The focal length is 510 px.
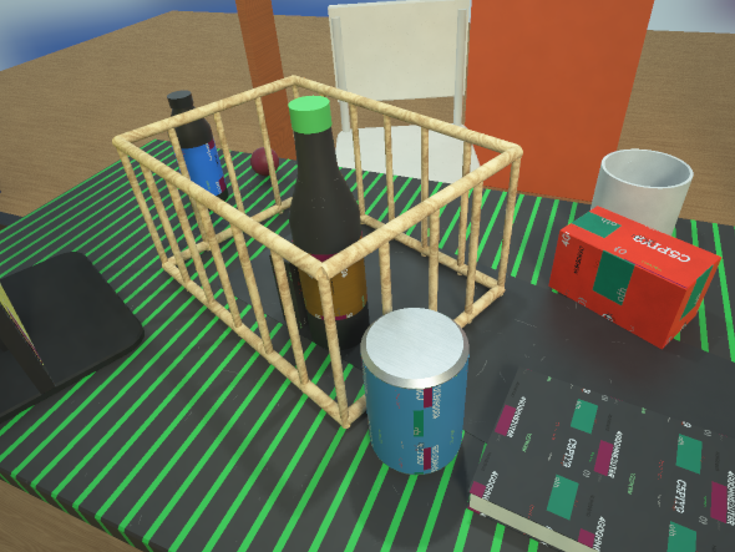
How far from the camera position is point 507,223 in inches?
19.05

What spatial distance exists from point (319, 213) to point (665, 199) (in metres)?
0.360

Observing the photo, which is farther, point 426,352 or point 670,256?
point 670,256

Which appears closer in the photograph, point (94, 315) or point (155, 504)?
point (155, 504)

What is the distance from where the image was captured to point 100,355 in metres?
0.500

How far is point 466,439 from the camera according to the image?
413 millimetres

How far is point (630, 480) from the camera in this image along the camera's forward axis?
35.3 cm

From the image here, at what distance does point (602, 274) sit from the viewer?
0.484 m

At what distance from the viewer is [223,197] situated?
729mm

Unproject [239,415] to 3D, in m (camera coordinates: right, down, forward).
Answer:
(-0.110, 0.120, 0.447)

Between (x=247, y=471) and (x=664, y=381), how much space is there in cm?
35.8

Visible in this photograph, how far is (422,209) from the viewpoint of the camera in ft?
1.217

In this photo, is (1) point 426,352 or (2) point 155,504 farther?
(2) point 155,504

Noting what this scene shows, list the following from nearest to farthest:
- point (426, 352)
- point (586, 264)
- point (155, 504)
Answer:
1. point (426, 352)
2. point (155, 504)
3. point (586, 264)

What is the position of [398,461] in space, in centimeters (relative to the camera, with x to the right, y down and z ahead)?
(2.3, 13.7, 38.2)

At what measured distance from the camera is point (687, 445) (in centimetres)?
37.0

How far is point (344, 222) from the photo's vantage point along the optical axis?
0.413m

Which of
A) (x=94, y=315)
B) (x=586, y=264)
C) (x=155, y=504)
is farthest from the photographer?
(x=94, y=315)

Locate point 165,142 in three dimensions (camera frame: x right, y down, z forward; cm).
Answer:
(-35.6, -23.5, 90.7)

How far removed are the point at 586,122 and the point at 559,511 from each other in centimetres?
193.3

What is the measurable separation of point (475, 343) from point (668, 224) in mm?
252

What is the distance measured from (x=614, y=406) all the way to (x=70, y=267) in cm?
59.8

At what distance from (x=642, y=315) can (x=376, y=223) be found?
31.2 centimetres
